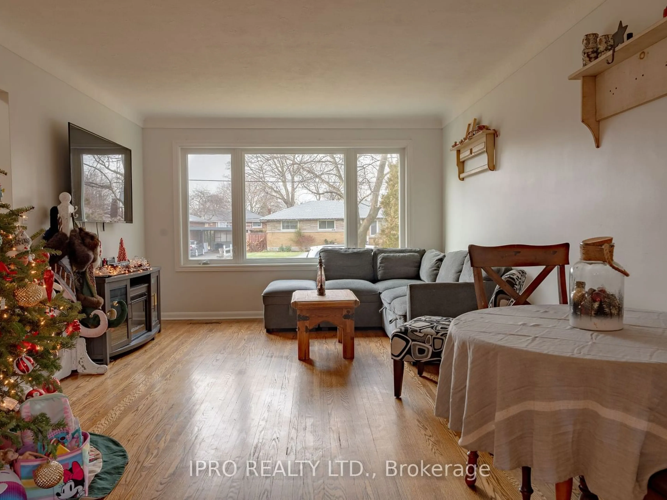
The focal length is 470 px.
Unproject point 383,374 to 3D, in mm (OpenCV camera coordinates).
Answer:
(362, 901, 3425)

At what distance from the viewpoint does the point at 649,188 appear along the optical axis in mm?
2207

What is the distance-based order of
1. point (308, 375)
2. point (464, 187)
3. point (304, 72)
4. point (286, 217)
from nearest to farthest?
point (308, 375), point (304, 72), point (464, 187), point (286, 217)

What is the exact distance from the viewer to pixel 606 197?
8.34 feet

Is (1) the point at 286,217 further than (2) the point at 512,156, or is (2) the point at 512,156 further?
(1) the point at 286,217

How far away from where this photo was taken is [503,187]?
390cm

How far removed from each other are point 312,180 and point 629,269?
4.01 metres

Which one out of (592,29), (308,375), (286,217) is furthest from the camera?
(286,217)

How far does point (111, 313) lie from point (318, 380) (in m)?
1.71

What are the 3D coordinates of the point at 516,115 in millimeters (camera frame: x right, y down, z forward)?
(1420, -1046, 3653)

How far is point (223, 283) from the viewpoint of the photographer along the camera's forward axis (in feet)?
18.8

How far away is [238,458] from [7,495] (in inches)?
34.8

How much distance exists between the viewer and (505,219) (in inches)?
152

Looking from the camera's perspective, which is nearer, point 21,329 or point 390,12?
point 21,329

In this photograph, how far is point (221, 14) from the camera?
114 inches

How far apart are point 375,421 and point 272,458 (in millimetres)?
647

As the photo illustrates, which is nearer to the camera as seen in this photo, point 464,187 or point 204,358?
point 204,358

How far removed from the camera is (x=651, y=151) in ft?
7.21

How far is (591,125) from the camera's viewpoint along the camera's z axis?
2606 mm

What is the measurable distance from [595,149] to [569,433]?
1953 millimetres

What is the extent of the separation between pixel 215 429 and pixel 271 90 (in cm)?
319

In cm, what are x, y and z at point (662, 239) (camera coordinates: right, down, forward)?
(149, -5, 213)

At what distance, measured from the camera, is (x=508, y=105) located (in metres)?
3.82
